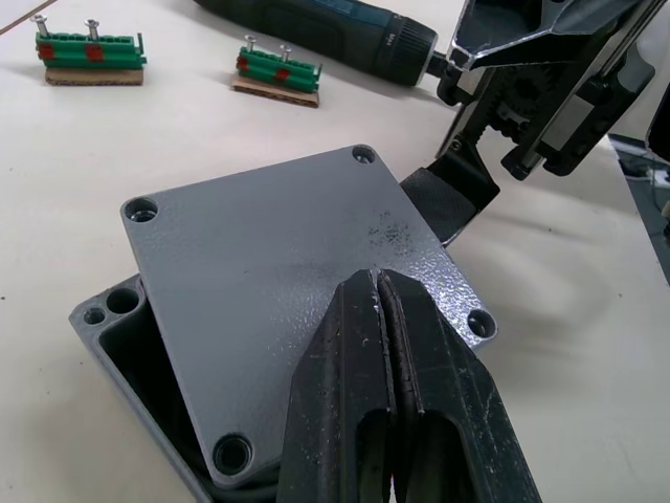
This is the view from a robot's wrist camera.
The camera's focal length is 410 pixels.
depth to the lid at (305, 304) ... 10.2 cm
range to the point at (314, 298) ... 10.3 cm
closer to camera (the point at (606, 209) vs the point at (105, 342)) ... the point at (105, 342)
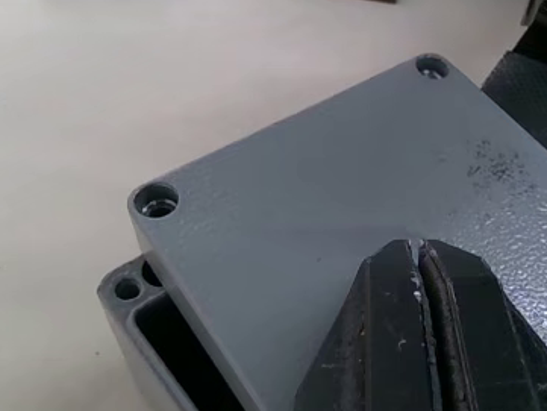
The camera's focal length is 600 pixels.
depth to the point at (131, 407) ... 14.3 cm
range to the grey box at (175, 381) ... 11.0 cm
closer to camera (the point at (252, 385) vs the point at (87, 393)) ... the point at (252, 385)
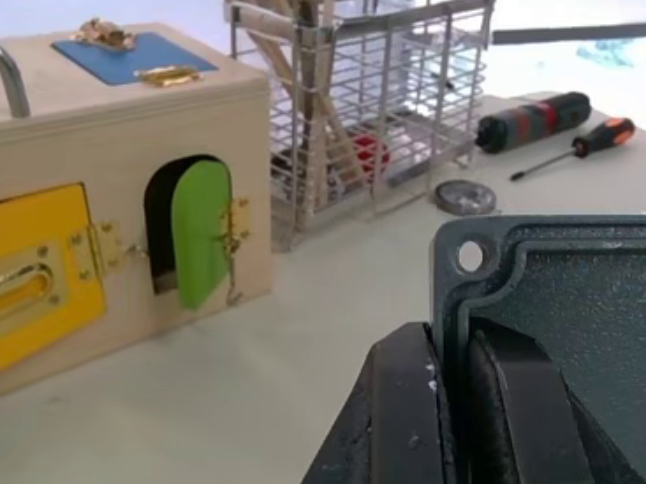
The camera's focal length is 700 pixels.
depth to the point at (6, 169) ... 29.0 cm
range to the point at (220, 358) ... 37.0 cm
closer to camera (the point at (132, 382) vs the point at (574, 280)) ... the point at (574, 280)
